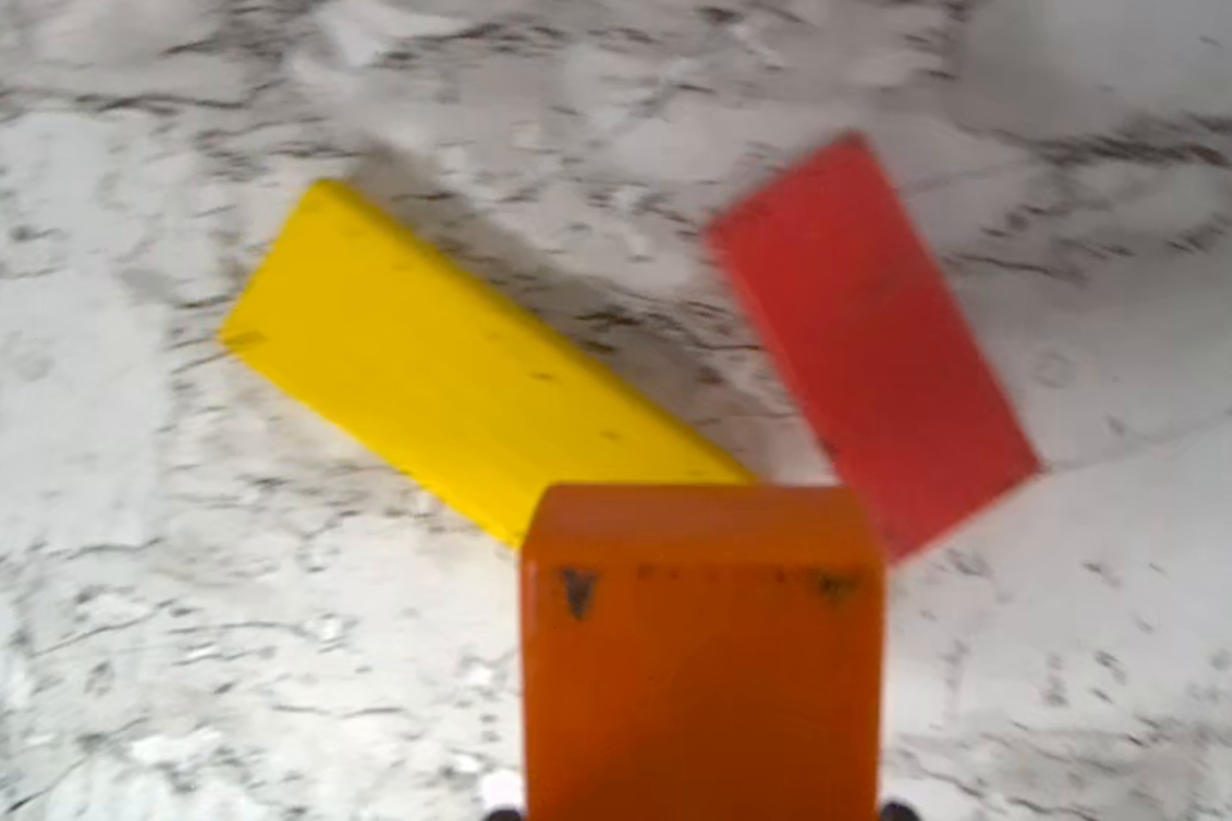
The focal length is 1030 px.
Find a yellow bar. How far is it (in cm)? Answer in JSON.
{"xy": [456, 376], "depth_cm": 16.3}
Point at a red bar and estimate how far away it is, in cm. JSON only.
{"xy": [873, 341], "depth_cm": 16.4}
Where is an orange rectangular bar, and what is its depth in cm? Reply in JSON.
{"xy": [700, 665], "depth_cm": 7.7}
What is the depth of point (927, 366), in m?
0.16
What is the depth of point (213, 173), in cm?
17.5
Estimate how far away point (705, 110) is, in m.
0.18
